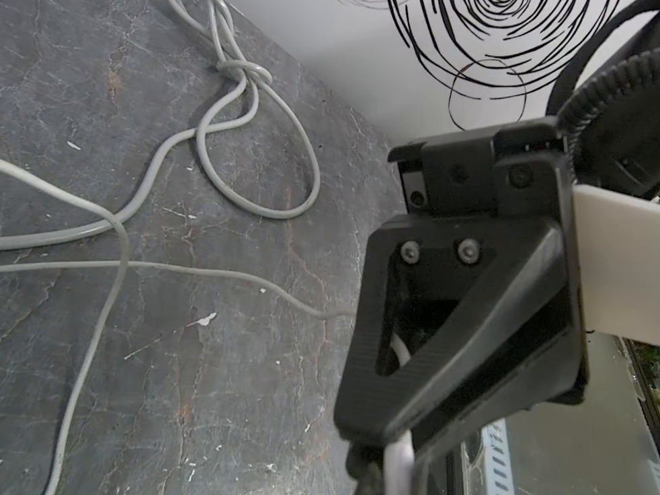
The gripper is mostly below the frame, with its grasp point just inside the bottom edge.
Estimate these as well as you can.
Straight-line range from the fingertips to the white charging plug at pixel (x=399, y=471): 0.2 in.
